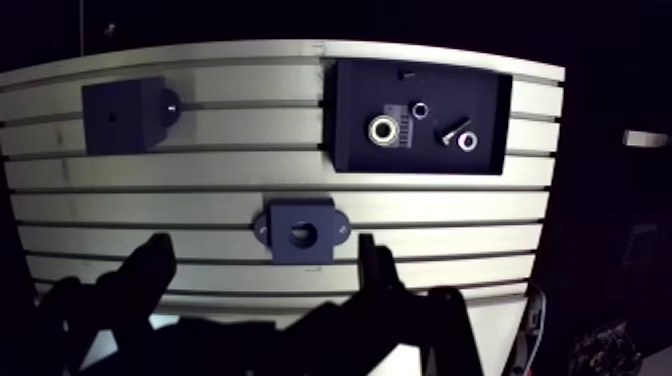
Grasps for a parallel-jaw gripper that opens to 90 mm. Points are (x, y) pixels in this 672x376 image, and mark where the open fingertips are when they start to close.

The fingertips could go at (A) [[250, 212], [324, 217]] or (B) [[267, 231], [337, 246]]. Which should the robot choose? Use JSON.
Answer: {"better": "B", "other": "finger_hits_object"}

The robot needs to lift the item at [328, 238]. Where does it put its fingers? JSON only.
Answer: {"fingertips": [[265, 227], [338, 227]]}

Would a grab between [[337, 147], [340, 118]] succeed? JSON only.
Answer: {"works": false, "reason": "too_narrow"}

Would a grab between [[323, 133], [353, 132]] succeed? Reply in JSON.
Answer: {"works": true}

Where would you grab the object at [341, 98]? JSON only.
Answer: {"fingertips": [[322, 115], [355, 114]]}

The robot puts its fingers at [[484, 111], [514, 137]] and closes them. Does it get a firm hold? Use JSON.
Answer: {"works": true}

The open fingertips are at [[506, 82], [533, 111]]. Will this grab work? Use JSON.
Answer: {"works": false, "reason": "finger_hits_object"}

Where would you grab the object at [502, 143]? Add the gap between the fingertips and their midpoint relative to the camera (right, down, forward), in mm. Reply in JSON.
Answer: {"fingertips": [[482, 143], [515, 122]], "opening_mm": 55, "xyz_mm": [208, -82, 442]}

